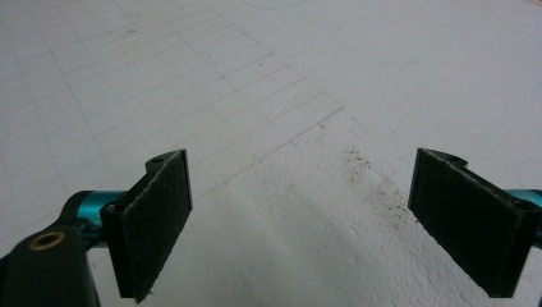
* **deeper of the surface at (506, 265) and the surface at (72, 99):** The surface at (72, 99)
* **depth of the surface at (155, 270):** 7.4 cm
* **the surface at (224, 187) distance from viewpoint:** 15.2 cm
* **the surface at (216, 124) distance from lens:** 18.0 cm
